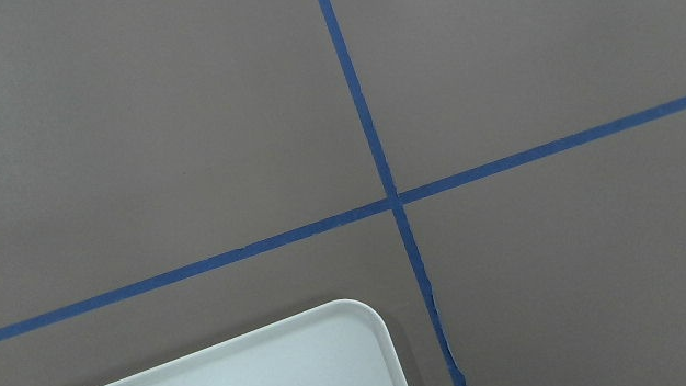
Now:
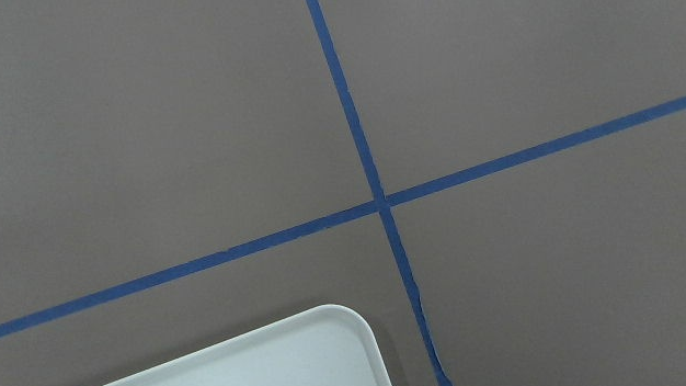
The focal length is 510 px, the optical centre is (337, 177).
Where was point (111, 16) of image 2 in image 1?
[132, 23]
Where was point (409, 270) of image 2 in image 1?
[421, 266]
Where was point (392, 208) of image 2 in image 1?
[405, 206]
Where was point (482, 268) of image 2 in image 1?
[494, 264]
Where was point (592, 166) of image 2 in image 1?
[602, 163]
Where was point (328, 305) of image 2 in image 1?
[342, 300]
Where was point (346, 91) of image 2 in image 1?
[359, 92]
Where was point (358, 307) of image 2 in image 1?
[372, 302]
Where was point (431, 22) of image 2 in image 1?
[441, 24]
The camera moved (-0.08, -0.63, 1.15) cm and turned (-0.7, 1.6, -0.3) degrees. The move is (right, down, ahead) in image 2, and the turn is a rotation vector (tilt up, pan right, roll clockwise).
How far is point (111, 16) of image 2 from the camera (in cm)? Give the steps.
Match in image 1: (132, 23)
Lens distortion: small
Without the rotation = (132, 23) rotated by (0.7, -1.6, 0.3) degrees = (115, 13)
Shift in x = 115 - 111 = 4 px, too small to triangulate
Depth ≈ 45.8 cm
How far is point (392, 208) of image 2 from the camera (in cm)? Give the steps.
Match in image 1: (405, 206)
Lens distortion: small
Without the rotation = (405, 206) rotated by (0.7, -1.6, 0.3) degrees = (390, 200)
Shift in y = 200 - 208 = -8 px, too small to triangulate
Depth ≈ 41.5 cm
